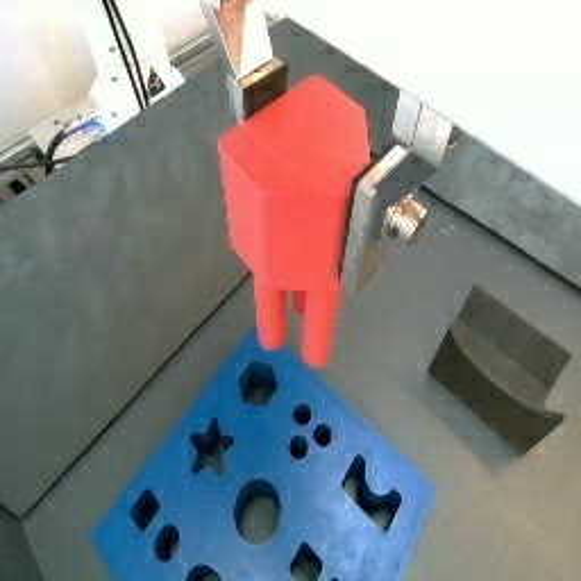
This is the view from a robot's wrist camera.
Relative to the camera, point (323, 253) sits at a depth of 14 cm.
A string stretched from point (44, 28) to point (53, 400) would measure 54 cm.
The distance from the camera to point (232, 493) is 33 cm.
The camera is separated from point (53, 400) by 38 cm.
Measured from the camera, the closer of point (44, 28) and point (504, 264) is point (504, 264).
